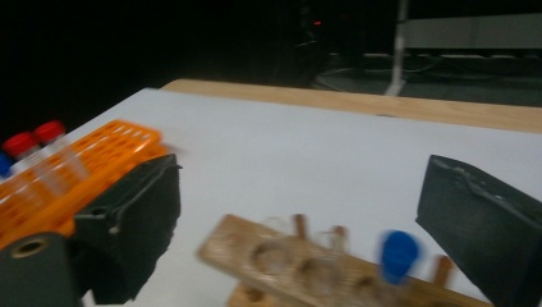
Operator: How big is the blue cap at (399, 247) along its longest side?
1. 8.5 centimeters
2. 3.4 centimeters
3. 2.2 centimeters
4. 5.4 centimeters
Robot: 3.
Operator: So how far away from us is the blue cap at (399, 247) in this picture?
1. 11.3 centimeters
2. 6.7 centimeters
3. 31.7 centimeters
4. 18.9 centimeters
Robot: 1.
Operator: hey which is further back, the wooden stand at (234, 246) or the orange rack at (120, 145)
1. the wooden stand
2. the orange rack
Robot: 2.
